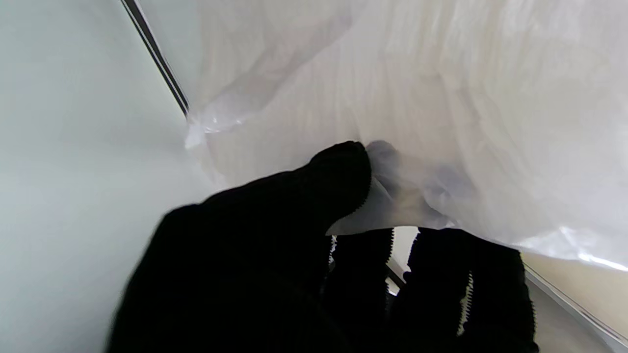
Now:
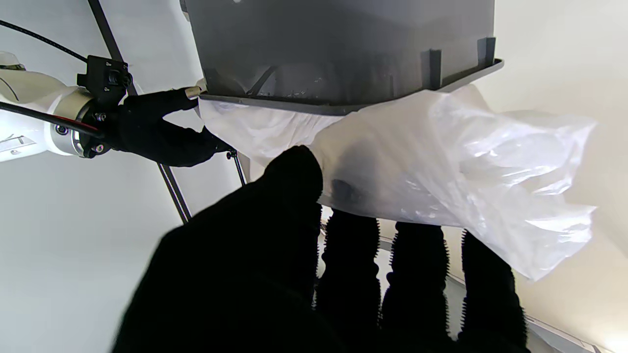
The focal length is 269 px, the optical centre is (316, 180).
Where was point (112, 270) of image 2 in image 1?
[117, 169]
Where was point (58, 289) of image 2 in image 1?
[61, 182]
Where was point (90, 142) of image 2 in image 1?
out of view
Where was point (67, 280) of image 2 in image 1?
[70, 173]
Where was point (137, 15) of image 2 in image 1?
out of view
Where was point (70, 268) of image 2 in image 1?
[69, 162]
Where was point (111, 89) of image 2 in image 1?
out of view
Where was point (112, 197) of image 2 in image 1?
[102, 88]
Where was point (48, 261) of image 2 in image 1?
[43, 152]
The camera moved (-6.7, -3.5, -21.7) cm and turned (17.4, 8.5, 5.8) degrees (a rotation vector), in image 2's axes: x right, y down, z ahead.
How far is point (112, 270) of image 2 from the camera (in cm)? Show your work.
In image 1: (117, 169)
Lens distortion: small
Corrected for the turn = (117, 169) rotated by (-17.4, -8.5, -5.8) degrees = (39, 284)
Parallax in x = 39 - 112 = -73 px
Pixels from centre = 39 - 316 = -277 px
Depth = (focal length * move right - pixels from centre * move ahead) / parallax = (269 * (-6.7) - (-277) * (-21.7)) / (-73) = (-1802.3 - 6010.9) / (-73) = -7813.2 / (-73) = 107.0 cm
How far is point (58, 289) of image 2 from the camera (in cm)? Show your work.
In image 1: (61, 182)
Lens distortion: small
Corrected for the turn = (61, 182) rotated by (-17.4, -8.5, -5.8) degrees = (-46, 311)
Parallax in x = -46 - 58 = -104 px
Pixels from centre = -46 - 316 = -362 px
Depth = (focal length * move right - pixels from centre * move ahead) / parallax = (269 * (-6.7) - (-362) * (-21.7)) / (-104) = (-1802.3 - 7855.4) / (-104) = -9657.7 / (-104) = 92.9 cm
